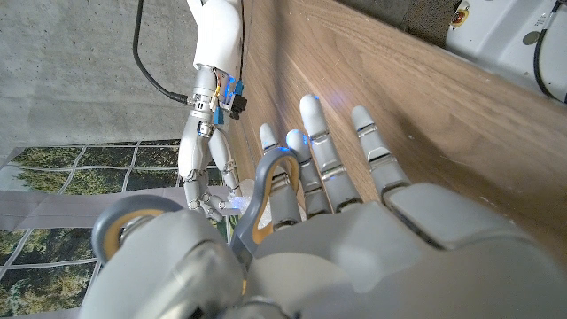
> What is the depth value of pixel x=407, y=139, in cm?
roughly 19.5 cm
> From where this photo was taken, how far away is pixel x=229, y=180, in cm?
roughly 33.6 cm
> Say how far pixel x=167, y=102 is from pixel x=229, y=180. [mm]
roughly 798 mm
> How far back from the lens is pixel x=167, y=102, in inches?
roughly 36.7 in
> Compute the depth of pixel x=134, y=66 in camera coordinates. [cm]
roughly 80.9 cm
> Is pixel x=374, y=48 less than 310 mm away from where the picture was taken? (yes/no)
yes
